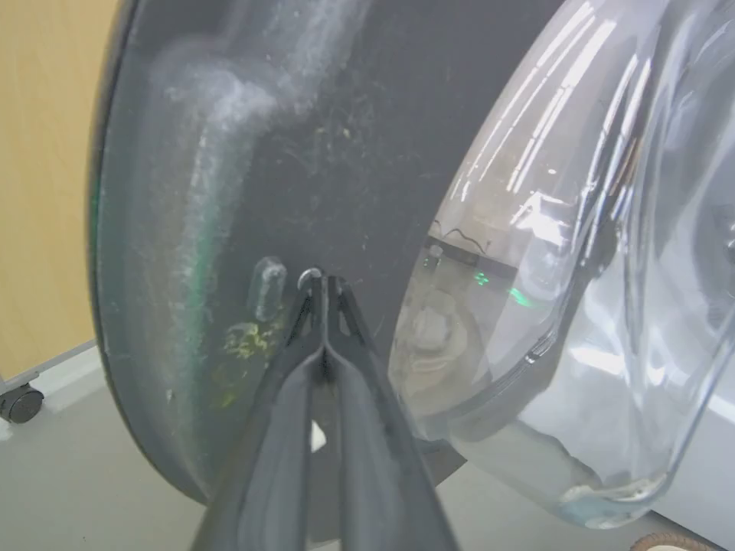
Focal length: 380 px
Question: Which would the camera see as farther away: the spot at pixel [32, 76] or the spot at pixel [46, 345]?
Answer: The spot at pixel [46, 345].

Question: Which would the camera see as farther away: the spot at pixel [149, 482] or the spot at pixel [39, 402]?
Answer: The spot at pixel [39, 402].

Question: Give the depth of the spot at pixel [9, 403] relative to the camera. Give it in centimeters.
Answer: 59 cm.

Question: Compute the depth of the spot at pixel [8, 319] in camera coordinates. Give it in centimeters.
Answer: 54 cm.

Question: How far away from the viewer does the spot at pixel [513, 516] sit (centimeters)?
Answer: 57 cm.

